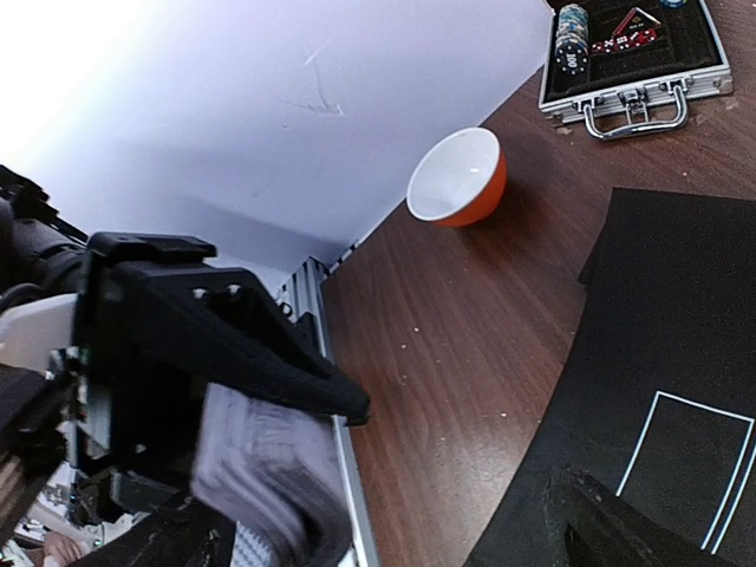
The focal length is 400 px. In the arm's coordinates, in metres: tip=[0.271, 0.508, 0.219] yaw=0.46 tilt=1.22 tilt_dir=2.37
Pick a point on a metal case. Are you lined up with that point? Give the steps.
Metal case: pixel (631, 99)
Where the gripper would land, going straight down: (598, 505)
Error right in the image ≈ 0.158 m
Error up in the image ≈ 0.303 m
Image right, in the arm's axes = (cos(yaw), sin(yaw)) = (cos(0.46), sin(0.46)) = (0.896, 0.444)
Image up, in the arm's axes = (-sin(yaw), cos(yaw)) = (-0.444, 0.896)
Move = error right × image right + error up × image up = 0.158 × (0.896, 0.444) + 0.303 × (-0.444, 0.896) = (0.007, 0.342) m
New position = tip + move = (0.271, 0.508) + (0.007, 0.342) = (0.278, 0.850) m
Length of the move = √(0.007² + 0.342²) = 0.342 m
Lined up (within 0.02 m)? 0.342 ≥ 0.02, so no
